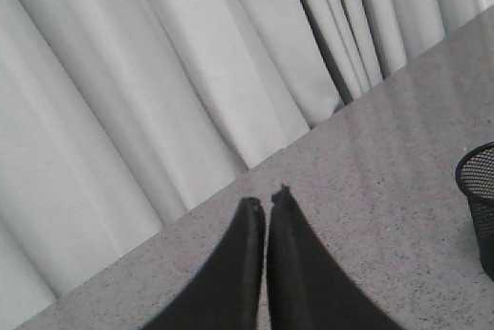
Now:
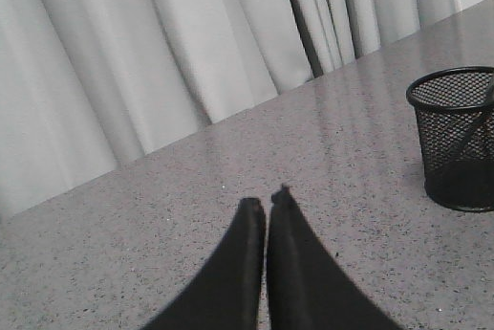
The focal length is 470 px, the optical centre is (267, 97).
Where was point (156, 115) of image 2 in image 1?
[194, 172]
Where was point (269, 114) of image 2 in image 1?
[305, 156]
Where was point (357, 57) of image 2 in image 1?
[385, 77]
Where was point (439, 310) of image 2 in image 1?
out of view
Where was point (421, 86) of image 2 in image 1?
[469, 162]
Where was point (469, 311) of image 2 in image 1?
out of view
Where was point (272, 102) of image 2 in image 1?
[305, 140]
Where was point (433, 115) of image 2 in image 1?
[486, 207]
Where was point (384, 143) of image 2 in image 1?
[429, 198]
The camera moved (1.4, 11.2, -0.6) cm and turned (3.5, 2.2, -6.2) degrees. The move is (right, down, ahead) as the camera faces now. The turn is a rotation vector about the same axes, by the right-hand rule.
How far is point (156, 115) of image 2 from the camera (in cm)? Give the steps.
In image 1: (194, 172)
Lens distortion: small
With the camera's turn undone = (194, 172) rotated by (-3.5, -2.2, 6.2) degrees = (165, 193)
Shift in y = 193 - 115 = 78 px
Pixels from centre = 193 - 97 = 96 px
Depth = (focal length * move down - pixels from centre * move ahead) / shift = (470 * 11.2 - 96 * (-0.6)) / 78 = (5264 - (-57.6)) / 78 = 5321.6 / 78 = 68.2 cm
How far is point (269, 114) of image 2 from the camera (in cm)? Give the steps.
In image 1: (305, 156)
Lens distortion: small
With the camera's turn undone = (305, 156) rotated by (-3.5, -2.2, 6.2) degrees = (279, 188)
Shift in y = 188 - 114 = 74 px
Pixels from centre = 188 - 97 = 91 px
Depth = (focal length * move down - pixels from centre * move ahead) / shift = (470 * 11.2 - 91 * (-0.6)) / 74 = (5264 - (-54.6)) / 74 = 5318.6 / 74 = 71.9 cm
